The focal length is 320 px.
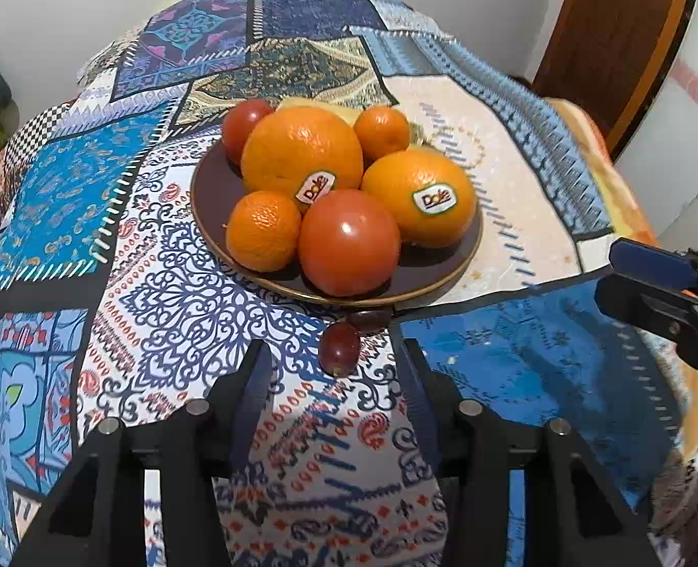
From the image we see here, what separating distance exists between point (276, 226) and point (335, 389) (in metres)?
0.076

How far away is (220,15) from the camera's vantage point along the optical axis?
326 millimetres

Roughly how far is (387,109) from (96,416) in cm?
22.7

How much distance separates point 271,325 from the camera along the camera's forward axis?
14.9 cm

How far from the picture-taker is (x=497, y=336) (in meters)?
0.165

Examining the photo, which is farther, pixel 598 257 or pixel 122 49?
pixel 122 49

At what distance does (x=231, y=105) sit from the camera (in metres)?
0.263

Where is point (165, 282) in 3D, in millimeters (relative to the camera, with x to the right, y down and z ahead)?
(-103, 1, 157)

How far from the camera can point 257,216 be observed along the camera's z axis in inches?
5.02

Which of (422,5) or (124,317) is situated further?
(422,5)

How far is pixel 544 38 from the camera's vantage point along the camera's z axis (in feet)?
4.198

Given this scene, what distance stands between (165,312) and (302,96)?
248mm

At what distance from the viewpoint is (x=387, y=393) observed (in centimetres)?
13.9

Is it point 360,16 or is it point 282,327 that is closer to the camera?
point 282,327

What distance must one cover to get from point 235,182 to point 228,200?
0.019 metres

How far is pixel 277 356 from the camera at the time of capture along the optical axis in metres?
0.140

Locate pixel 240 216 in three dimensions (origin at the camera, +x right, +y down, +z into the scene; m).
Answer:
(-0.046, -0.029, 0.128)

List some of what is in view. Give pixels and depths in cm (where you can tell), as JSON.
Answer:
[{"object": "red grape", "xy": [339, 354], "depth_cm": 13.4}, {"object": "dark brown plate", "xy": [212, 192], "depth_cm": 17.3}, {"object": "wooden door", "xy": [612, 28]}, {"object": "patchwork cloth", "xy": [53, 203]}]
